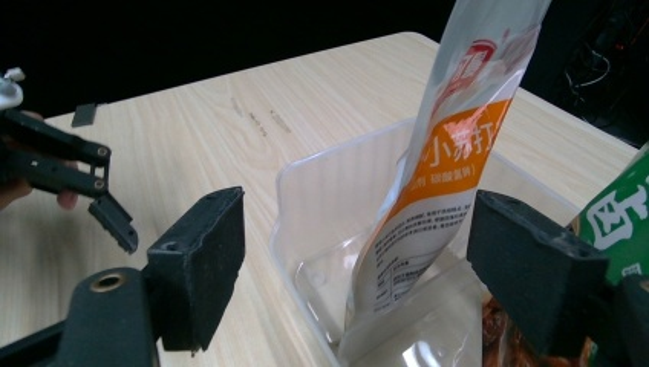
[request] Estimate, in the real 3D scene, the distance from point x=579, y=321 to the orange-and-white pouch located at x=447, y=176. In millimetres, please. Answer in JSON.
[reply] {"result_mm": 91}
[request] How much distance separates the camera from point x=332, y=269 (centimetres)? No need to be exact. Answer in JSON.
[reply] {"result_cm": 25}
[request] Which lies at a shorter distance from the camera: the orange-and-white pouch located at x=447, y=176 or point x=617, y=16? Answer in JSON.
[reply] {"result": "orange-and-white pouch located at x=447, y=176"}
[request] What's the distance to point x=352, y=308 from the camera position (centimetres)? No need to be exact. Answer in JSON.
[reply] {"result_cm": 16}
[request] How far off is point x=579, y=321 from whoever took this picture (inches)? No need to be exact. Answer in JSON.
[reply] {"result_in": 3}
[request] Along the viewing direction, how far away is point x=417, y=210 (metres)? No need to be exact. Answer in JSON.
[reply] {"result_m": 0.16}
